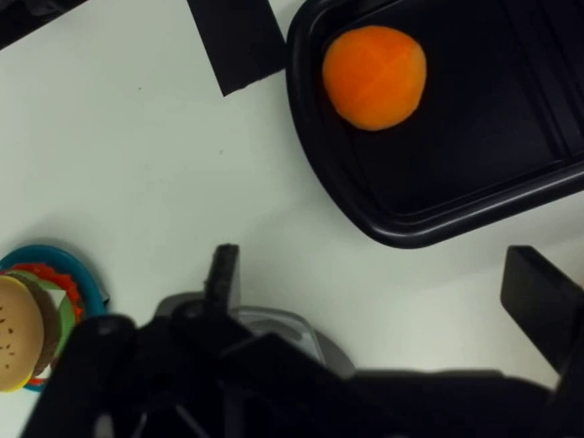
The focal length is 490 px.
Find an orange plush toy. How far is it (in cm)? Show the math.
Pixel: (373, 77)
Edge pixels: (374, 25), (374, 131)
Span in the image = 131 - 25 = 106 px
Actual span ≈ 5.5 cm
Distance from the camera = focal length × actual span / span in the image = 490 × 5.5 / 106 = 25.4 cm
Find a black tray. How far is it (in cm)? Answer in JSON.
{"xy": [486, 89], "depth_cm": 28.1}
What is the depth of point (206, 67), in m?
0.321
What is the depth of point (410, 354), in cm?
29.3
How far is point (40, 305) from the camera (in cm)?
29.5
